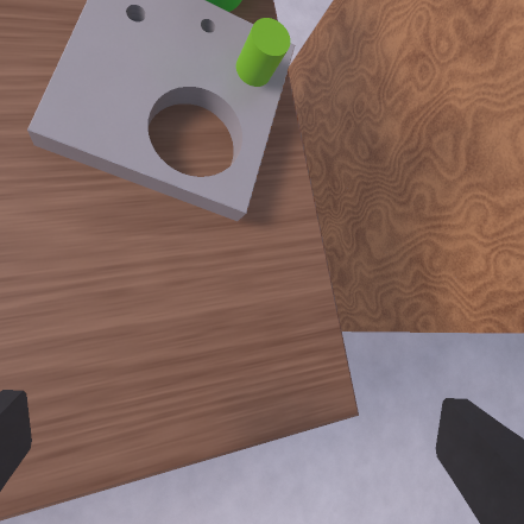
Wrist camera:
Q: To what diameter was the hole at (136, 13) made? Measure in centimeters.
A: 1 centimeter
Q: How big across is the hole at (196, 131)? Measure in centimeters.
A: 5 centimeters
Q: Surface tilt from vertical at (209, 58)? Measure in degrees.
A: 90 deg
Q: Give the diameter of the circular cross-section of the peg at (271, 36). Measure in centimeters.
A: 2 centimeters
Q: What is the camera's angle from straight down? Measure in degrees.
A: 22 deg
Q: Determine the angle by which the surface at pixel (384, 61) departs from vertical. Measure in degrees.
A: 0 deg
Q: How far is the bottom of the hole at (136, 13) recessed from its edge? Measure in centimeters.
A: 1 centimeter
